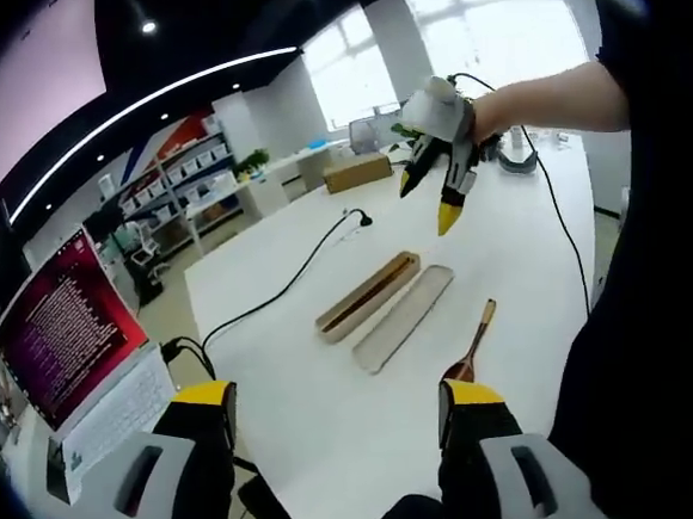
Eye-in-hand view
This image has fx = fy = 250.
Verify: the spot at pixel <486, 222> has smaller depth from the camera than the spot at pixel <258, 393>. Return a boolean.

false

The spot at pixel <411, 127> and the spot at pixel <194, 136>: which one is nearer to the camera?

the spot at pixel <411, 127>

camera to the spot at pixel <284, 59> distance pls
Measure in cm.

roughly 358.8 cm

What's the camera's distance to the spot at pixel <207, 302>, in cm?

roughly 63.5 cm

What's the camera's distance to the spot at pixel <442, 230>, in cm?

roughly 31.6 cm

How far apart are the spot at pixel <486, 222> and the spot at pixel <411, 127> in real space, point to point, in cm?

roughly 38.4 cm

